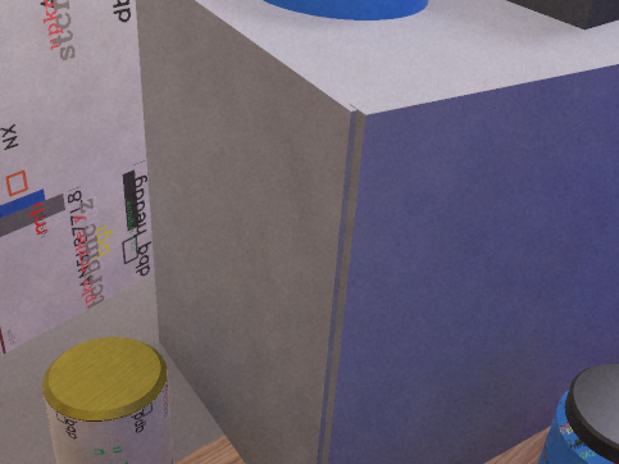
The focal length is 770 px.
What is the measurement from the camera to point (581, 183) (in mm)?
457

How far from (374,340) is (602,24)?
0.247 metres

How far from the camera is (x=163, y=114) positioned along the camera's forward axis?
20.99 inches

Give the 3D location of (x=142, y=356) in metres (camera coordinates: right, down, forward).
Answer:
(-0.107, 0.081, 0.509)

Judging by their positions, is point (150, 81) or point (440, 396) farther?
point (150, 81)

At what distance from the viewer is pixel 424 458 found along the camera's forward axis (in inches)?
20.70

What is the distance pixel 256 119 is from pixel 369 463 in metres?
0.229

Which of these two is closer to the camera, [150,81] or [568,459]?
[568,459]

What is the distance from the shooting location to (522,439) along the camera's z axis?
60.2 cm

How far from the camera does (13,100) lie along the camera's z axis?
0.847 m

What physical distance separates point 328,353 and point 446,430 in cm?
15.3

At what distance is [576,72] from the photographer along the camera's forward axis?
1.310 ft

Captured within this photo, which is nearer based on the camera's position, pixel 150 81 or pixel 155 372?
pixel 155 372

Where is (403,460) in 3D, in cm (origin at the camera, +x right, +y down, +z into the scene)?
(6.3, 15.4, 51.0)

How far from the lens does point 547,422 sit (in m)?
0.613

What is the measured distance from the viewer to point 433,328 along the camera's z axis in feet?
1.474

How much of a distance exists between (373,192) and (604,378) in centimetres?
20.7
